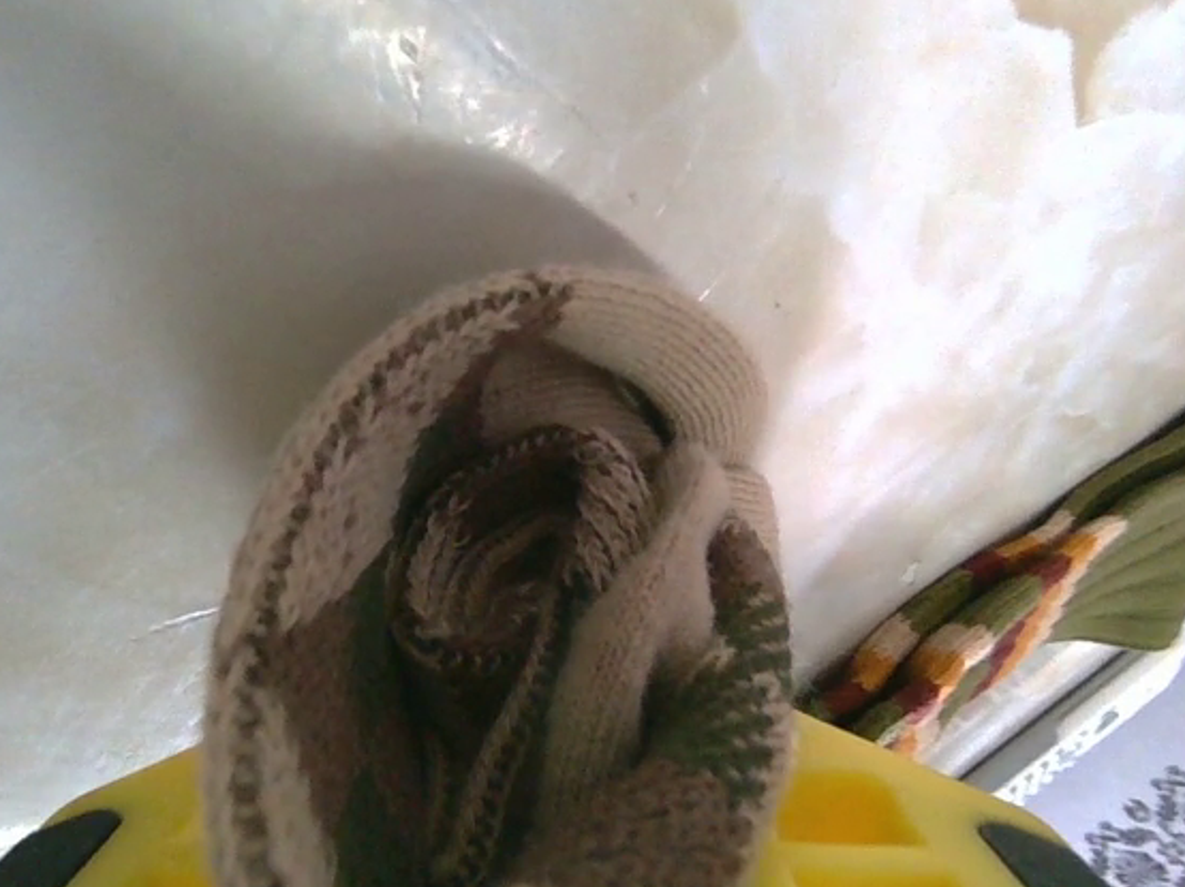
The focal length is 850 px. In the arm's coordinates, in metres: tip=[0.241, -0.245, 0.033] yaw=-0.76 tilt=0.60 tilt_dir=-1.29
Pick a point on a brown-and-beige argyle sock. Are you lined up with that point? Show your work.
Brown-and-beige argyle sock: pixel (512, 629)
Spot straight below the gripper: (462, 592)
Error right in the picture ~ -0.003 m
Error up in the picture ~ 0.022 m (measured in the arm's xy plane; from this camera angle, the point appears below the landing spot)
Picture right, in the arm's axes = (cos(yaw), sin(yaw)) = (cos(-0.76), sin(-0.76)) = (0.725, -0.689)
Picture up, in the arm's axes = (-sin(yaw), cos(yaw)) = (0.689, 0.725)
Move = error right * picture right + error up * picture up = -0.003 * (0.725, -0.689) + 0.022 * (0.689, 0.725) = (0.013, 0.018) m
Goal = tip + move = (0.241, -0.245) + (0.013, 0.018) = (0.254, -0.227) m
Length of the move = sqrt(0.013**2 + 0.018**2) = 0.022 m
Lined up (within 0.02 m)? 0.022 >= 0.02, so no
